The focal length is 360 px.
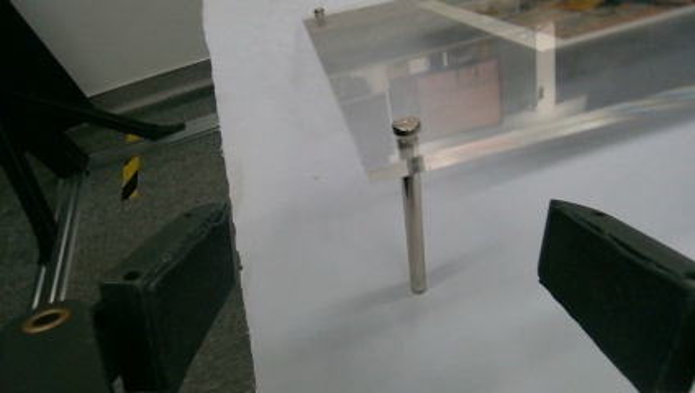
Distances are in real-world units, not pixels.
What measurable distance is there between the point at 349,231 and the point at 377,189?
27mm

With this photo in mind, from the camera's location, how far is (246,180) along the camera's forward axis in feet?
0.626

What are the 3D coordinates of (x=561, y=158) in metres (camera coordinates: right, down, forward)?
(0.101, -0.018, 0.166)

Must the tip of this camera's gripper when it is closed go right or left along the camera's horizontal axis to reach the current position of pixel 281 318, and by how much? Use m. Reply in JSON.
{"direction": "left", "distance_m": 0.036}

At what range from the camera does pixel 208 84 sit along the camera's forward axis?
138.8cm

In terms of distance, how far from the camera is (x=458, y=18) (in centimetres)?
25.5

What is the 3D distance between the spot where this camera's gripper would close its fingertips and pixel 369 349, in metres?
0.051

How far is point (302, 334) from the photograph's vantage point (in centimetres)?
13.5

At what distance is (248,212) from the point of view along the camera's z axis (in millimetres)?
177

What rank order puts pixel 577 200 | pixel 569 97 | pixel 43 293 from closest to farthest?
pixel 577 200, pixel 569 97, pixel 43 293

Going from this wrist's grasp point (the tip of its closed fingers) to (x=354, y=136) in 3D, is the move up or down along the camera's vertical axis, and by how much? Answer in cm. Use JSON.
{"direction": "up", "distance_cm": 3.9}

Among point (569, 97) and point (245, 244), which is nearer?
point (245, 244)

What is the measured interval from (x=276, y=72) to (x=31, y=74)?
108.9 cm

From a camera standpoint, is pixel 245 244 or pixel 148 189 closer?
pixel 245 244

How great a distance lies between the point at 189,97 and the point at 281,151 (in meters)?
1.345

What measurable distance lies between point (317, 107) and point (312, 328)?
0.441ft

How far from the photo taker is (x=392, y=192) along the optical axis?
0.556 ft

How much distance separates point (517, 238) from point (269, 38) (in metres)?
0.239

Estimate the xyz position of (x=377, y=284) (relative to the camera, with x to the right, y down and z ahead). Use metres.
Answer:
(0.013, 0.036, 0.143)

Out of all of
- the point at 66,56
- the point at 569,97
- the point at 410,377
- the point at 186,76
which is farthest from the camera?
the point at 186,76

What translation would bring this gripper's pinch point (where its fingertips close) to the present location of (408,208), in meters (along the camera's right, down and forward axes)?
(0.011, -0.002, 0.012)

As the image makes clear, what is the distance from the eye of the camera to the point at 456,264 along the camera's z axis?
14.2 cm

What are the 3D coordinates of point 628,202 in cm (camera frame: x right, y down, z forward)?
(11.7, 0.3, 14.6)

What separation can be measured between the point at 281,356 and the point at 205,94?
1404mm

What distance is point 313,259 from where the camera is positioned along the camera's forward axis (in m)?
0.154

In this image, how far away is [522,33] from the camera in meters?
0.231

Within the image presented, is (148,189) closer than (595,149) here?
No
